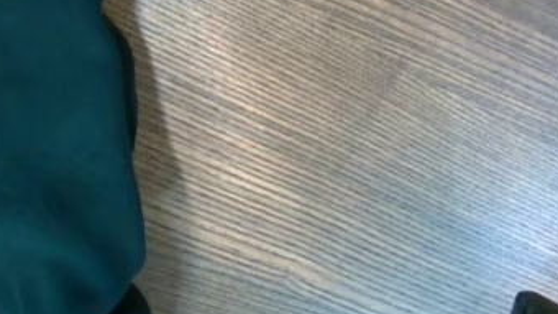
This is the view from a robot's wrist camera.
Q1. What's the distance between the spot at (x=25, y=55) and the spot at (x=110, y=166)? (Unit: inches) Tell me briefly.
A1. Roughly 1.6 in.

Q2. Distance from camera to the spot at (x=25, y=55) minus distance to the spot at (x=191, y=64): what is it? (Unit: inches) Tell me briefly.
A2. That's about -1.4 in.

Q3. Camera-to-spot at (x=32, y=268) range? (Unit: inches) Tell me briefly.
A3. Looks like 6.1 in.

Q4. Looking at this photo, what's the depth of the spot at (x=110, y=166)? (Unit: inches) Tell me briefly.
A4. Around 6.1 in.

